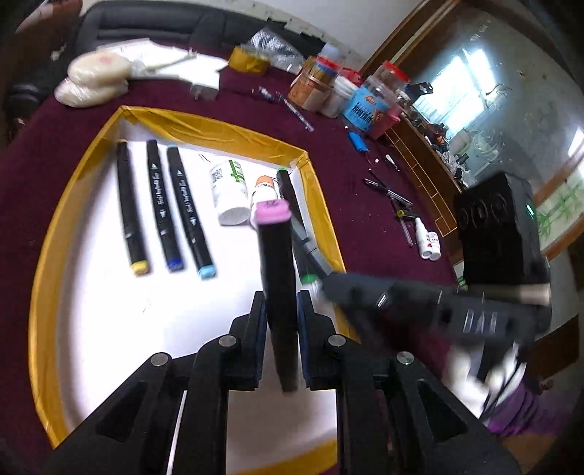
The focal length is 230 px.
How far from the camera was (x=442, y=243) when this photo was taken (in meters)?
0.498

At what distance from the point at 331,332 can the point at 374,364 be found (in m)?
0.024

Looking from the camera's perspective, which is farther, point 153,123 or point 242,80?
point 242,80

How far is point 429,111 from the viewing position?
1092mm

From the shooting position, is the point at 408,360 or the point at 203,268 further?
the point at 203,268

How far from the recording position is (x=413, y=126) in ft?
3.348

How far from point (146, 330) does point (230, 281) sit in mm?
79

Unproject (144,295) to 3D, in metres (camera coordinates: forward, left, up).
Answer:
(0.138, 0.098, -0.039)

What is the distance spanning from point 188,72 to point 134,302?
1.396 ft

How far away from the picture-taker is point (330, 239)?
21.3 centimetres

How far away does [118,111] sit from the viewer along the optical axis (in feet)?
0.512

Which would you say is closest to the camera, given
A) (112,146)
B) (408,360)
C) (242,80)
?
(408,360)

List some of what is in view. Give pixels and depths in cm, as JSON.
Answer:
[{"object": "tray", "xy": [218, 130], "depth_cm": 22.2}, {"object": "pink-capped marker", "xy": [277, 277], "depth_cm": 9.1}]

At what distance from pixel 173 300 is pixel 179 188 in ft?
0.319

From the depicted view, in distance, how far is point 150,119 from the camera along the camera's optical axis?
185mm

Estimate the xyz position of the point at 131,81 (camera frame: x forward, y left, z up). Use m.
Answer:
(0.244, 0.252, 0.270)

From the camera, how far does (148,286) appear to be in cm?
14.3

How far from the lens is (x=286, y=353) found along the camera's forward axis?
0.113 meters
